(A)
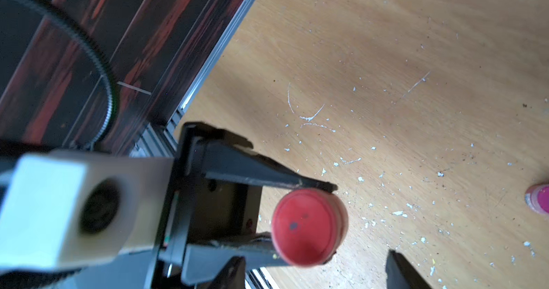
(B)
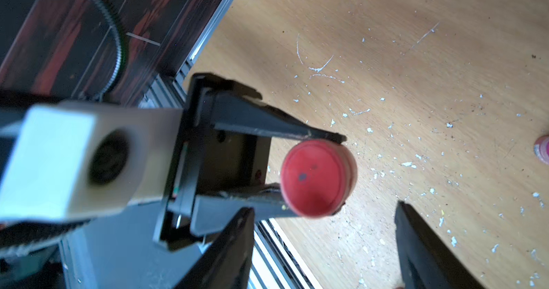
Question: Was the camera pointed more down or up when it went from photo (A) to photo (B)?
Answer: down

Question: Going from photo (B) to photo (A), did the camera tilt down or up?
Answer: up

